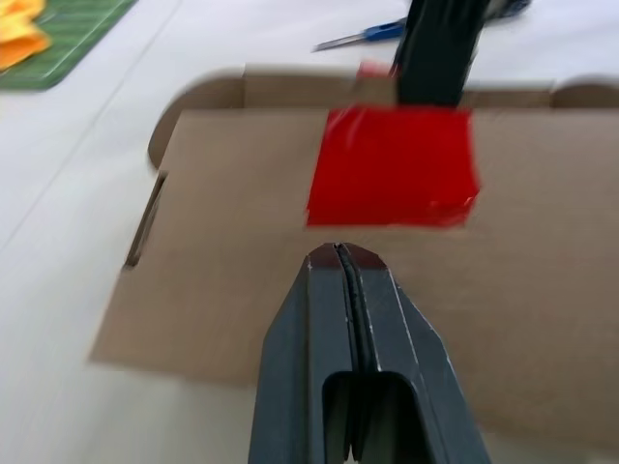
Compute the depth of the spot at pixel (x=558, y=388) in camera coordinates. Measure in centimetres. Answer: 8.0 cm
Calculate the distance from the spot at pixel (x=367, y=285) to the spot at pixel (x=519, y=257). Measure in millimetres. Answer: 54 mm
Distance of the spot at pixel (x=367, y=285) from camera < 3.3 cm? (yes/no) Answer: no
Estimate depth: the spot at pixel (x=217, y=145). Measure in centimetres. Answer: 13.9 cm
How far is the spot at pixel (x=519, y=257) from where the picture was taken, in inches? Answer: 3.9 in
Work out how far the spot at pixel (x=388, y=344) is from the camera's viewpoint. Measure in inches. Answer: 2.4 in
